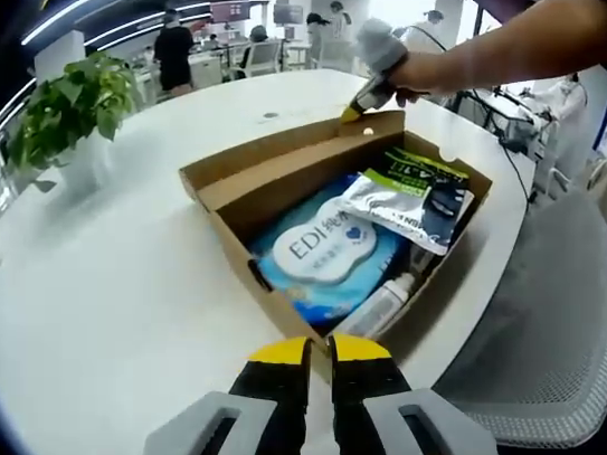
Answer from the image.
> Say the depth of the surface at (471, 328).
approx. 19.4 cm
> Say the depth of the open brown cardboard shoe box at (323, 189).
approx. 26.5 cm
> Say the depth of the surface at (189, 161).
approx. 41.6 cm
